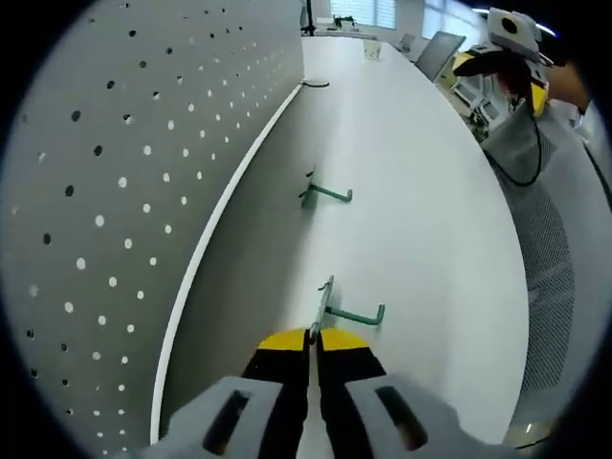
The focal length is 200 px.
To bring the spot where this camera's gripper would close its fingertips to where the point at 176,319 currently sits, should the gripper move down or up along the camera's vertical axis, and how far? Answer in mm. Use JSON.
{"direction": "down", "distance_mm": 22}

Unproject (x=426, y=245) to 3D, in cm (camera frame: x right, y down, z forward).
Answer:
(10.5, 1.1, 15.8)

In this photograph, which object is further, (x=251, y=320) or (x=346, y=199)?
(x=346, y=199)

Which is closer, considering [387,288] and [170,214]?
[170,214]

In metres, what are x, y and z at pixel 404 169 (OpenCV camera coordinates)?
(0.110, -0.072, 0.204)

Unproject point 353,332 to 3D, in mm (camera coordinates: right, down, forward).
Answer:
(31, 70, 128)

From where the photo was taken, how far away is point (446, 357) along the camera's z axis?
0.109m

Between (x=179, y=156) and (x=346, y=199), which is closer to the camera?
(x=179, y=156)

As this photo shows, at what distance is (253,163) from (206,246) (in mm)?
111

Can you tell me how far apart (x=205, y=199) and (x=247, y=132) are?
0.318 ft

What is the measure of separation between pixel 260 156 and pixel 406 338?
235 mm

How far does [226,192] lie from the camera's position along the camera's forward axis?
19.1 cm

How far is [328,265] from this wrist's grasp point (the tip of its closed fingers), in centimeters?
4.4

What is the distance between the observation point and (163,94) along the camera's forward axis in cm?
8.0

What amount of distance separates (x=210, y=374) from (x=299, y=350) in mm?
97

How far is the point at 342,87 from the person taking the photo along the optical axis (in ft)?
1.101

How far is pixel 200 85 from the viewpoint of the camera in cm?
10.9

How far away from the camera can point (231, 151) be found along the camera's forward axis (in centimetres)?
18.4

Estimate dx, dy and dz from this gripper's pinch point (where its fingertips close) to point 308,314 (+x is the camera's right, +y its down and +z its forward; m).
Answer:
(0.002, 0.007, 0.013)

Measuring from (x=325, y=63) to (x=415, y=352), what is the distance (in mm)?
704

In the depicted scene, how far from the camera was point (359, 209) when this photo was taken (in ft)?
0.587

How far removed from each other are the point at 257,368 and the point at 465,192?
26.2 cm

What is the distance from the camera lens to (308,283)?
5.85 inches

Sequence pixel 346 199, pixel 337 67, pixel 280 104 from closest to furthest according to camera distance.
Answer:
1. pixel 346 199
2. pixel 280 104
3. pixel 337 67

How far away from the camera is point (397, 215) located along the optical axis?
0.174 metres

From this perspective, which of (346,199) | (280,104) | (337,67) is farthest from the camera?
(337,67)

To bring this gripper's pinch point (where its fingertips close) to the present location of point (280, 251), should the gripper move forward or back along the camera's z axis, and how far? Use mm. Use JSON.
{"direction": "forward", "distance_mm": 38}
